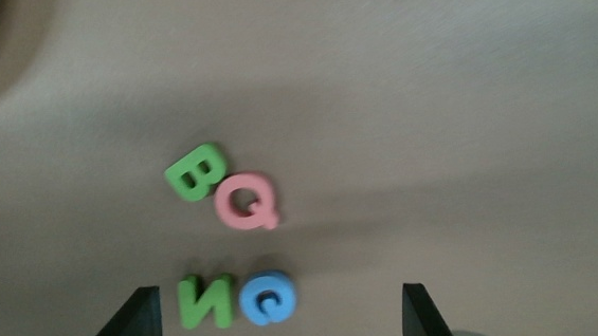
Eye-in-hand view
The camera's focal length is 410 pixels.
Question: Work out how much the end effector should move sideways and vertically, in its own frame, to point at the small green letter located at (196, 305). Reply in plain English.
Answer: The sideways and vertical offset from the gripper's axis to the small green letter located at (196, 305) is 5.4 centimeters to the left and 4.4 centimeters down.

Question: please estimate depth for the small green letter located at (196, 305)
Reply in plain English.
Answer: Around 23.8 centimeters.

